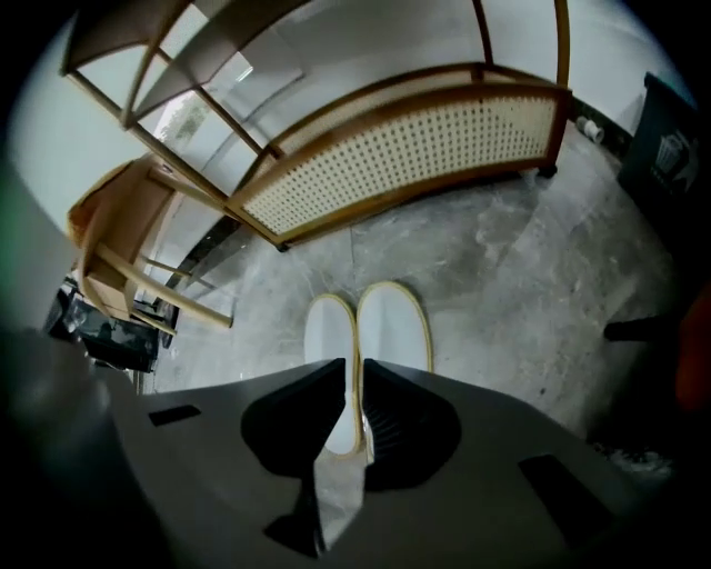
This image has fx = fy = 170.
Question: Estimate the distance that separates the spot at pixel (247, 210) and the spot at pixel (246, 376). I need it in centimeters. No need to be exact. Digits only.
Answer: 39

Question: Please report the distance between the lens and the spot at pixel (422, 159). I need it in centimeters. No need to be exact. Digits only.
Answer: 22

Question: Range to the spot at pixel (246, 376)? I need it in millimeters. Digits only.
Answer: 349

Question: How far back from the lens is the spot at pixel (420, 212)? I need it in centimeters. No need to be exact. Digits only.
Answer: 31

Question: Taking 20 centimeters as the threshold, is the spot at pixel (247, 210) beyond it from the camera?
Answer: yes

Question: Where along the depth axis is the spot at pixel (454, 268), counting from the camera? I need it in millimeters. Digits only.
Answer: 245

